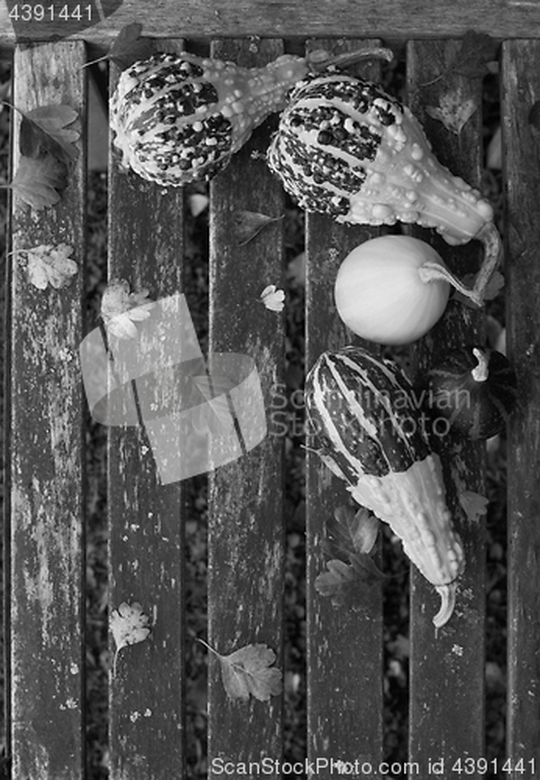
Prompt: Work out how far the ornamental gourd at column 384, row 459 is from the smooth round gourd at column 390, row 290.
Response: 10 cm

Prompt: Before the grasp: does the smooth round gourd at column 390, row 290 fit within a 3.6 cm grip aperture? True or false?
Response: false

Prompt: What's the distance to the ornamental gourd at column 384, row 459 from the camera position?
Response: 81 cm

